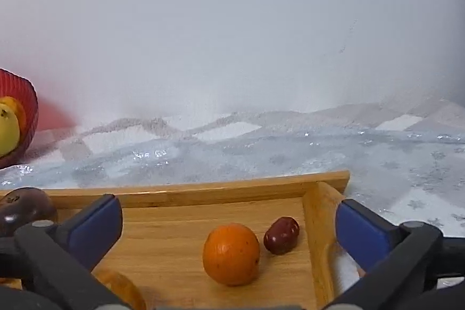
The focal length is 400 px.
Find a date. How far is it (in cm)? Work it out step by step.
Position in the image: (282, 234)
Edge pixels: (270, 252), (296, 219)
Apparent size = √((296 - 270)² + (252 - 219)²) = 42 px
True size ≈ 3.0 cm
Depth = focal length × true size / apparent size = 400 × 3.0 / 42 = 28.6 cm
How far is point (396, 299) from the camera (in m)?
0.063
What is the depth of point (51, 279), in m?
0.065
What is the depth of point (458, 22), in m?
0.569
